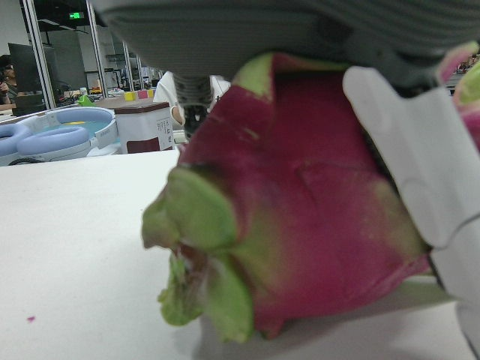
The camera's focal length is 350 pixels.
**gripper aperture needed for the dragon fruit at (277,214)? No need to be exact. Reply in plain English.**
Measured across, the dragon fruit at (277,214) comes to 6 centimetres.

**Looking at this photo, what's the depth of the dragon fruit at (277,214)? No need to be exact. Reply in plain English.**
The estimated depth of the dragon fruit at (277,214) from the camera is 9 centimetres.

